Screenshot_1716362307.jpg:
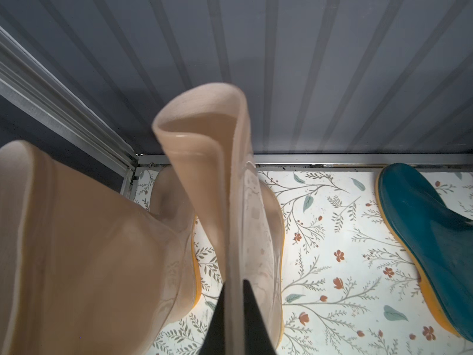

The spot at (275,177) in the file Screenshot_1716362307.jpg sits 0.39 meters from the camera.
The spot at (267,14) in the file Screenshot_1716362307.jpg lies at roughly 0.20 meters from the camera.
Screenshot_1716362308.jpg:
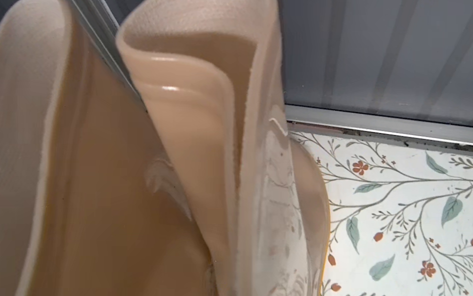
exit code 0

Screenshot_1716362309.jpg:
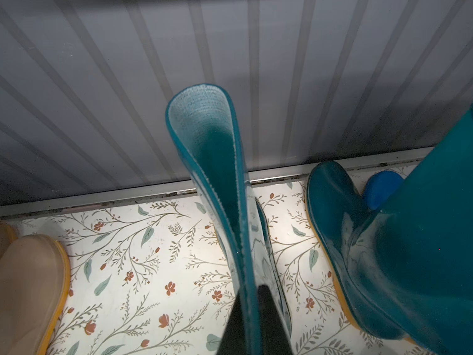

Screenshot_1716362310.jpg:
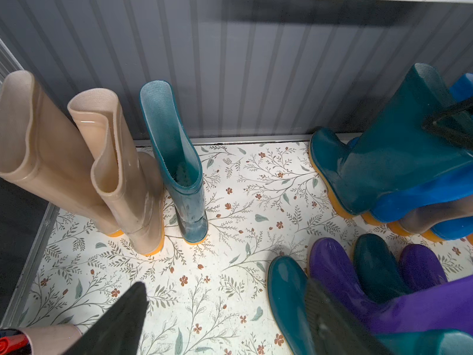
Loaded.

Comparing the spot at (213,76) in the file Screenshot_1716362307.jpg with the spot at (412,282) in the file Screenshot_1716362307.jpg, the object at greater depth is the spot at (412,282) in the file Screenshot_1716362307.jpg.
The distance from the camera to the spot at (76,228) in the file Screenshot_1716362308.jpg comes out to 0.12 meters.
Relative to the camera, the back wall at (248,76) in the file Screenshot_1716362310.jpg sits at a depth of 0.47 meters.
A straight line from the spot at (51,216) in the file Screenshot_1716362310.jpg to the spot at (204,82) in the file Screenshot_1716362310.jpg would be 0.45 meters long.
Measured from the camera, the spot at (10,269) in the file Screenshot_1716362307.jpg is 0.11 meters away.
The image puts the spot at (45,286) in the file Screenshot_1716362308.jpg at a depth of 0.10 meters.
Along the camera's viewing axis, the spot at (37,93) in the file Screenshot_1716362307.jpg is 0.27 meters out.
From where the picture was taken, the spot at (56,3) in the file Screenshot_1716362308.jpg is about 0.14 meters away.
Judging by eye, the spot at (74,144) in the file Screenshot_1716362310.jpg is 0.29 meters from the camera.
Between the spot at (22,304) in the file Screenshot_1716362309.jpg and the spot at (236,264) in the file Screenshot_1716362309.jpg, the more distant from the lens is the spot at (22,304) in the file Screenshot_1716362309.jpg.
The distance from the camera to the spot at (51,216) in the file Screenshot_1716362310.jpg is 0.42 meters.
